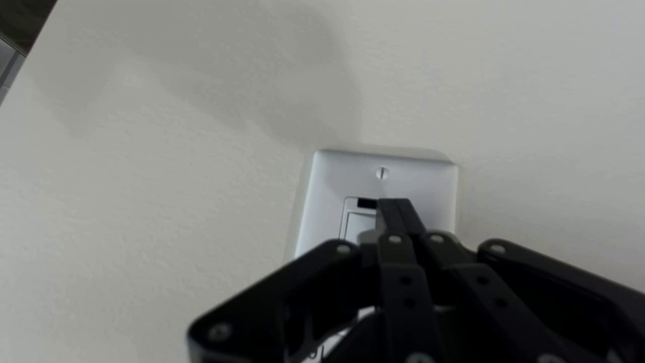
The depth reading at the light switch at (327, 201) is 19 cm.
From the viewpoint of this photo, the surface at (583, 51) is 21 cm away.
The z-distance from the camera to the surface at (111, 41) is 26 cm.
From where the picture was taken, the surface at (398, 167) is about 20 cm away.
